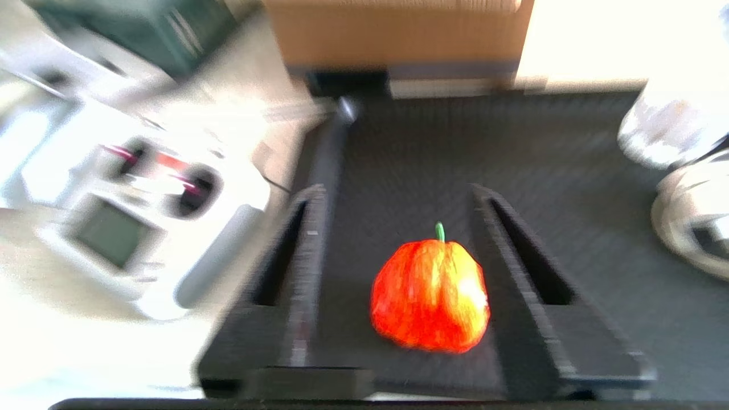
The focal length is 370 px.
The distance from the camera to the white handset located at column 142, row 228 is 32.8 cm.
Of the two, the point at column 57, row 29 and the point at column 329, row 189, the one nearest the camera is the point at column 329, row 189.
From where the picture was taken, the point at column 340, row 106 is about 42.0 cm away.
